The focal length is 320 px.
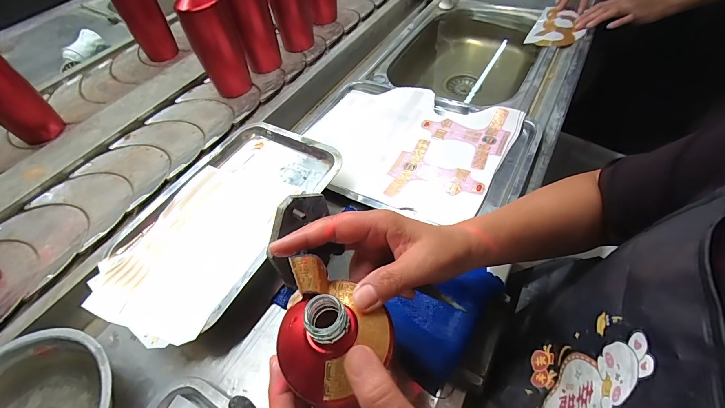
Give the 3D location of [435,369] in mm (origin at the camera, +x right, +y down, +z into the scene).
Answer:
(70, 159, 312)

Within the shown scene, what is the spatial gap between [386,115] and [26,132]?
0.687 m

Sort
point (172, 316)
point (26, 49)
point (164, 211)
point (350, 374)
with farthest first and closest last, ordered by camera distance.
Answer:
point (26, 49) → point (164, 211) → point (172, 316) → point (350, 374)

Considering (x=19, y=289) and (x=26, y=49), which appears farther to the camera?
(x=26, y=49)

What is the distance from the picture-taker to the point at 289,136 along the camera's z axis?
51.4cm

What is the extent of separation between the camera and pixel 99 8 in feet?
3.490

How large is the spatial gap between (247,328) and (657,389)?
0.383 m

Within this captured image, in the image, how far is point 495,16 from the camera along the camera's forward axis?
88.5 cm

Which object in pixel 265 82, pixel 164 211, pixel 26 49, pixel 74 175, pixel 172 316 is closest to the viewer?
pixel 172 316

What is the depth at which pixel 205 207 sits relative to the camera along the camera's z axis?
18.04 inches

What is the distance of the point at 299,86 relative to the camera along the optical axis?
2.156 feet

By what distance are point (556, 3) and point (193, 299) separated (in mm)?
1014

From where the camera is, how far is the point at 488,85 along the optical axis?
29.87 inches

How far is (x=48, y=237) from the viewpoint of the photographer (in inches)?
19.10

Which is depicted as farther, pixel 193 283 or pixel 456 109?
pixel 456 109

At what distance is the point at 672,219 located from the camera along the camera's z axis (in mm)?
232

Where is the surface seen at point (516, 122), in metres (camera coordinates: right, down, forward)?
(0.260, -0.139, 0.551)

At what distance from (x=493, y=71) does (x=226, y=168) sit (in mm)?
625

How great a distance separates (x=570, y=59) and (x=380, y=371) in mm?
752

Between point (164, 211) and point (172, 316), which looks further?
point (164, 211)

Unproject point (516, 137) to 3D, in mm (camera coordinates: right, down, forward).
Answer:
(255, -110, 540)

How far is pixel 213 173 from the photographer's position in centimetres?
49.7

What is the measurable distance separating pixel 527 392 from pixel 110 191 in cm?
63.6
